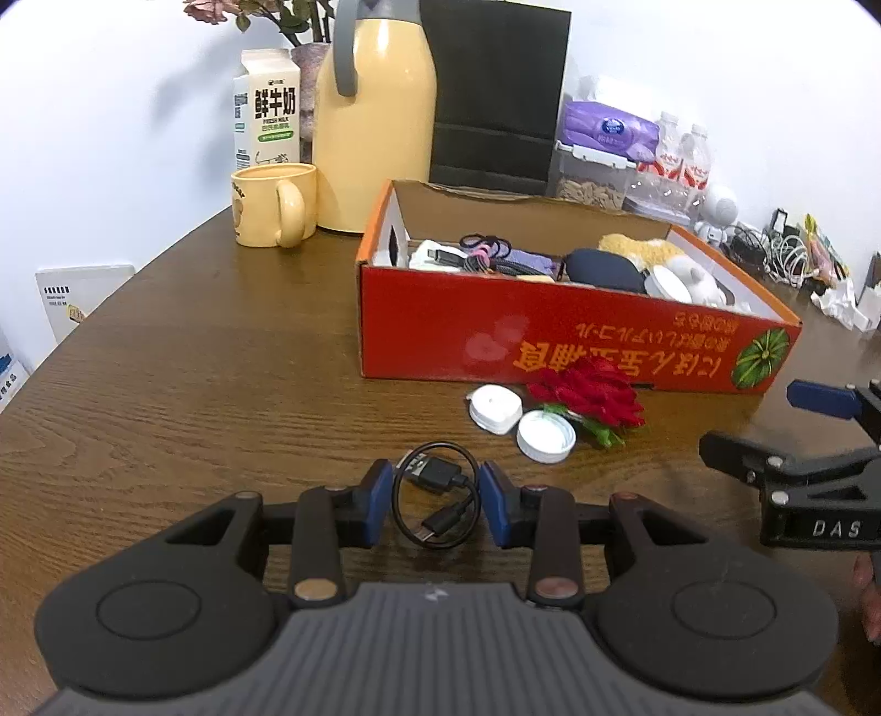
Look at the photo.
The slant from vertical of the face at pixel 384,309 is 2°.
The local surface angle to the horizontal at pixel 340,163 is 87°.
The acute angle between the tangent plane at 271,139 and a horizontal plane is 89°.
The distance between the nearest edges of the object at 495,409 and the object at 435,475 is 1.8 in.
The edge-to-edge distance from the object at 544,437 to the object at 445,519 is 2.0 in.
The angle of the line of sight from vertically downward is 54°.
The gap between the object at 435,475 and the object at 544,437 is 1.7 in.
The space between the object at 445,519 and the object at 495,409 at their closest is 2.2 in.
